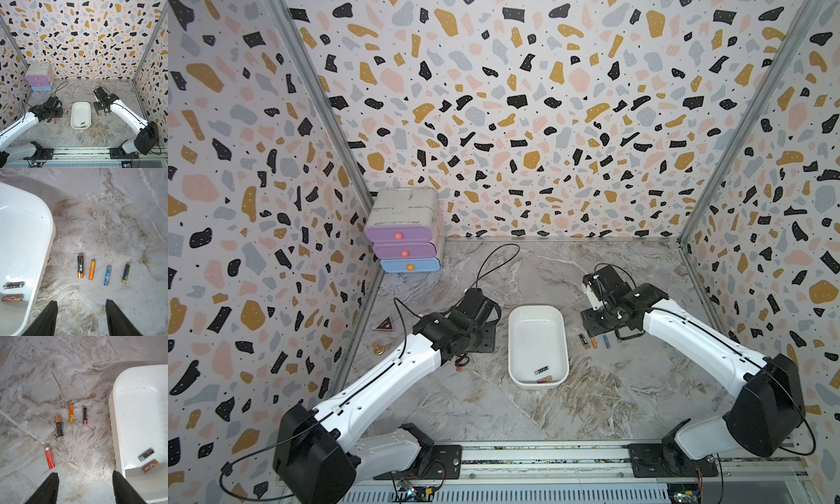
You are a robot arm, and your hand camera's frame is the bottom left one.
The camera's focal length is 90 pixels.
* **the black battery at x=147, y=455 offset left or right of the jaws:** 155 millimetres to the right
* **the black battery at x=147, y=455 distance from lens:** 239 millimetres
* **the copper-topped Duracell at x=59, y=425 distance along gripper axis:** 133 millimetres
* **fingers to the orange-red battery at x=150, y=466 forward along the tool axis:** 104 millimetres
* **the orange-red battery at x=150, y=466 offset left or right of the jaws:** 163 millimetres to the right
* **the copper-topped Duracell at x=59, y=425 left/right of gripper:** left
